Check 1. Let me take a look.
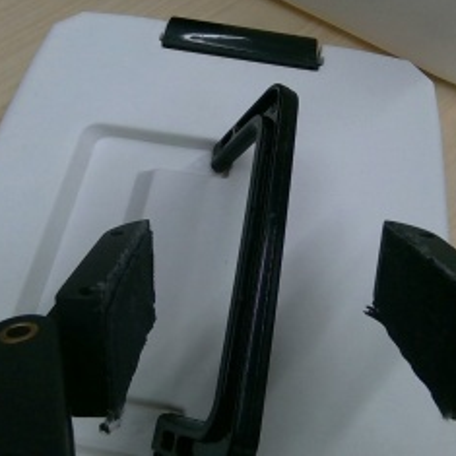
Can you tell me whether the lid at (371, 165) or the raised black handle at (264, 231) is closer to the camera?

Going with the raised black handle.

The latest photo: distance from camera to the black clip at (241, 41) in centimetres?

Its depth is about 18.2 cm.

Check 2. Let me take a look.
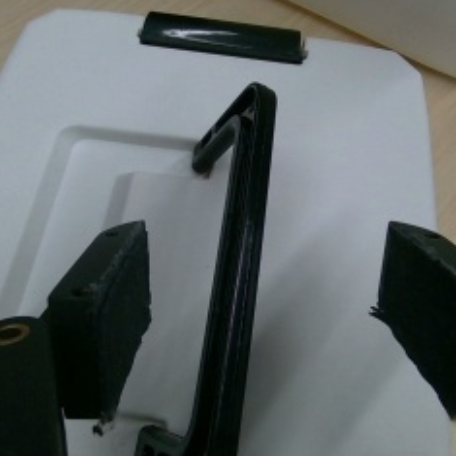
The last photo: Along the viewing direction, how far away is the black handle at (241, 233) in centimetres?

About 9.9 cm.

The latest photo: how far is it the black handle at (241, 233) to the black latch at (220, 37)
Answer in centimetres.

Approximately 11.1 cm.

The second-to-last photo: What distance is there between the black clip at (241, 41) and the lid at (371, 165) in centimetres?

It's about 7.7 cm.

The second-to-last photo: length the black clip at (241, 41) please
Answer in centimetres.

It's about 6.9 cm long.

